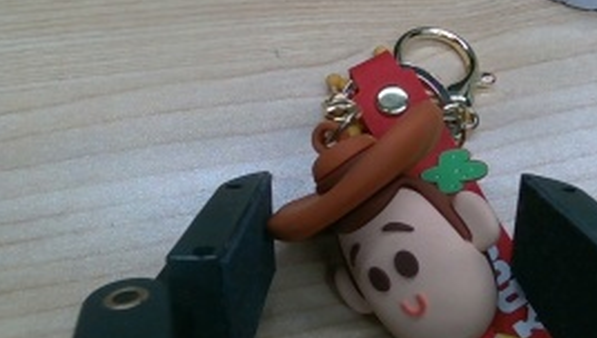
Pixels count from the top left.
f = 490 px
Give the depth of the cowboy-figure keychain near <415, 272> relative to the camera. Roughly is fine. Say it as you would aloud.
nine centimetres
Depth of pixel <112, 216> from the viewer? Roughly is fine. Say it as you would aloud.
twelve centimetres
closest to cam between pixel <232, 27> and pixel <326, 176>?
pixel <326, 176>
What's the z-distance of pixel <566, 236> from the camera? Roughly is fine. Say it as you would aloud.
seven centimetres
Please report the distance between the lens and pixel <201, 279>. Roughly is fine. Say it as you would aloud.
seven centimetres
